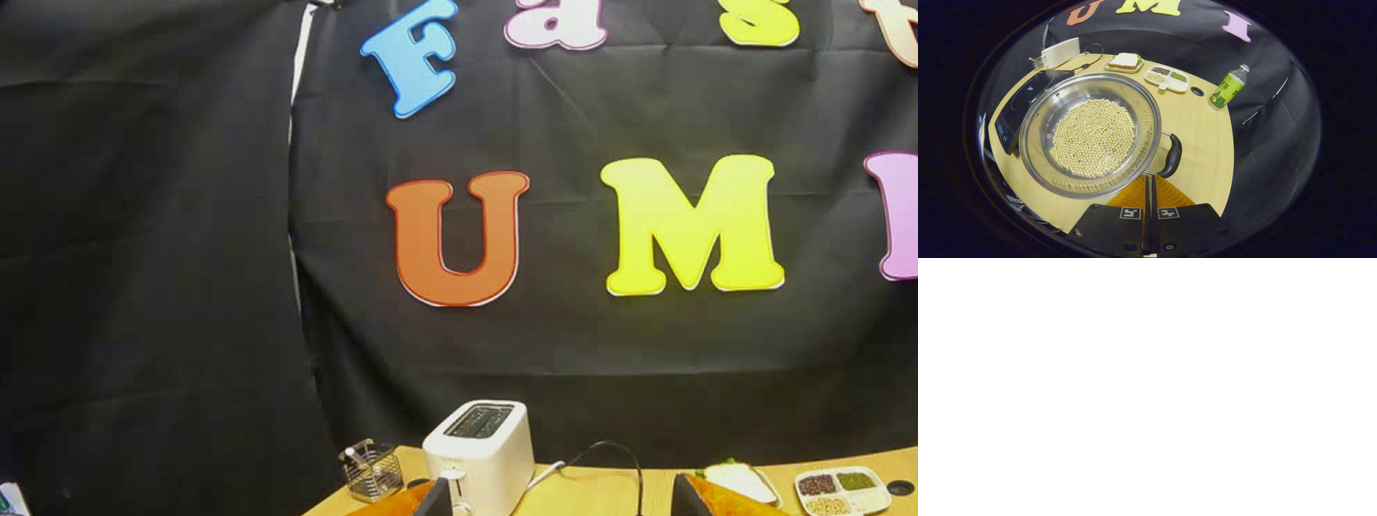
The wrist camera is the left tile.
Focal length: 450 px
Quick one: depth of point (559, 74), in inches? 32.0 inches.
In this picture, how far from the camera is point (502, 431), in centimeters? 58.4 centimeters.
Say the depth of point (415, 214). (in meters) 0.896 meters.
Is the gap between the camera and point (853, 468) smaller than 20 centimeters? No.
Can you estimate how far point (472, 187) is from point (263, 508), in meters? 0.903 meters.
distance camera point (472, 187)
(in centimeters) 86.2 centimeters.
